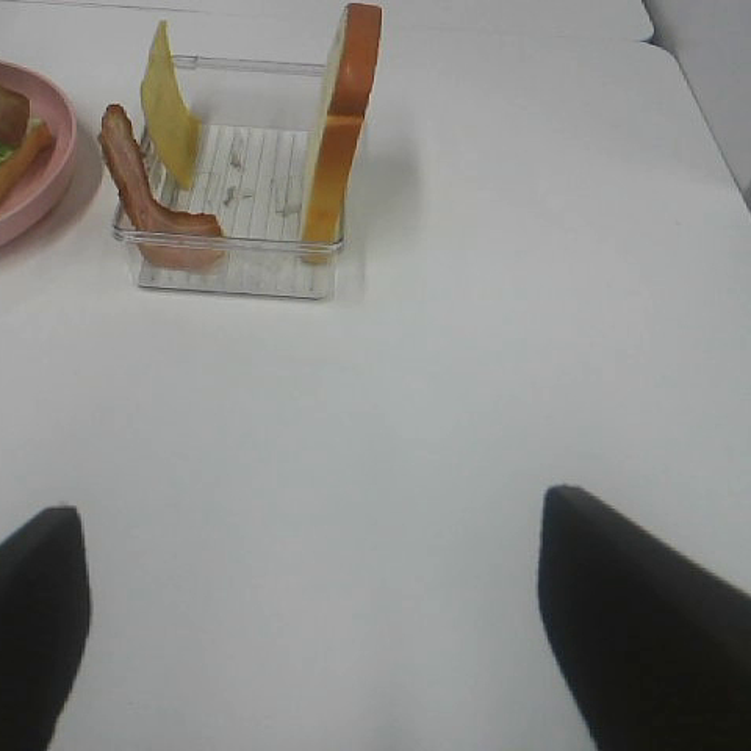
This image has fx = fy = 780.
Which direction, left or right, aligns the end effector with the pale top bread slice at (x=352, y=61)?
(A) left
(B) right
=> B
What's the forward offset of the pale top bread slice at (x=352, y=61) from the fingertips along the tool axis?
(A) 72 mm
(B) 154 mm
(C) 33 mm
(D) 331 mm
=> D
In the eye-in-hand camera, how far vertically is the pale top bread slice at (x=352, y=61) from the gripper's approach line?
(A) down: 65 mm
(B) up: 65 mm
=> B
